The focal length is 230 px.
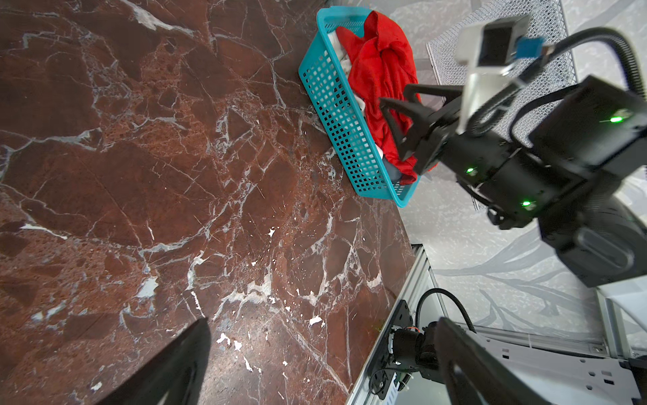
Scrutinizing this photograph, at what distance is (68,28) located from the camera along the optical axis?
0.22 metres

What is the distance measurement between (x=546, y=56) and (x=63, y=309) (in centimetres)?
44.7

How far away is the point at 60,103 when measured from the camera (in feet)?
0.69

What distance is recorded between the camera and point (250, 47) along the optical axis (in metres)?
0.38

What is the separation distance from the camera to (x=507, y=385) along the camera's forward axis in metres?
0.06

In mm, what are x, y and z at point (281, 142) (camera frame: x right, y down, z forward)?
(-70, -94, 390)

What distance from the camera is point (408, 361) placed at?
46.4 cm

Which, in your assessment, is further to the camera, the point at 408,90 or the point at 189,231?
the point at 408,90

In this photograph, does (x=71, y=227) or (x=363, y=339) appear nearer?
(x=71, y=227)

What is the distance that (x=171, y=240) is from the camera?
0.25 meters

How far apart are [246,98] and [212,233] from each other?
0.20 m

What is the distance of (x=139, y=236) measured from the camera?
233mm

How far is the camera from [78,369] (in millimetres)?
190

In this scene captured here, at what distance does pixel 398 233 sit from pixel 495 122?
43.1cm

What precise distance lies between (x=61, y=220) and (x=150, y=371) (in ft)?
0.73

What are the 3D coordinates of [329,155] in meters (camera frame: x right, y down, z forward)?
(0.015, -0.090, 0.478)

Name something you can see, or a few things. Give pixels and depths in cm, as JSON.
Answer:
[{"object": "table", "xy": [140, 175], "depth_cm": 24.3}]

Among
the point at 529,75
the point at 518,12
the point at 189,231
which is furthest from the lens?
the point at 518,12
